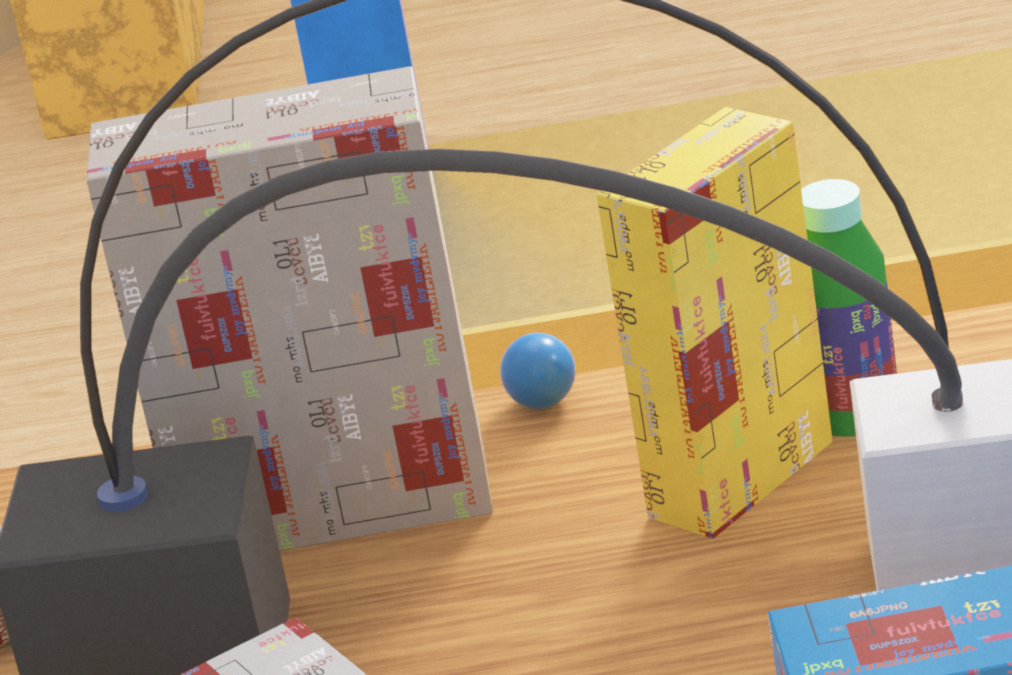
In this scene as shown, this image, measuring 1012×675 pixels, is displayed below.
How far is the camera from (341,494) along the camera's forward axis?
1.530 metres

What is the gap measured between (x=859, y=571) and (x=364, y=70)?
5.308 feet

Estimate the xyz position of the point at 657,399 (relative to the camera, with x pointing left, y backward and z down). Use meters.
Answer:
(-0.071, -1.470, 0.029)

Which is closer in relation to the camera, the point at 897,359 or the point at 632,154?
the point at 897,359

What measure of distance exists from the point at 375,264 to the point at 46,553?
209 millimetres

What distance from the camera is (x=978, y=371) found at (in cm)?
141.3

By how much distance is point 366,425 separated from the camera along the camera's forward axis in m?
1.513

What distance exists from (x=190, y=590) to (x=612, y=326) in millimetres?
1421

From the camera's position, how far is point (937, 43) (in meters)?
3.815

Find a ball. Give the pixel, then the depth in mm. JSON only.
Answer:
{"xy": [538, 371], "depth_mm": 1599}

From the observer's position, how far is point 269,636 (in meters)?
1.339

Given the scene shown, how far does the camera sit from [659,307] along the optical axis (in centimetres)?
143.8

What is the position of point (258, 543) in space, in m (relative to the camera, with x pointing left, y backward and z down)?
(0.113, -1.435, 0.094)

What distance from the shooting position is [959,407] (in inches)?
54.65

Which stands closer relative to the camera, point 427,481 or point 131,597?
point 131,597

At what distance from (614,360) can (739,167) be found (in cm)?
137.1

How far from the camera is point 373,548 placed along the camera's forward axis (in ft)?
5.026

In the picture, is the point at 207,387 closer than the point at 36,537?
No
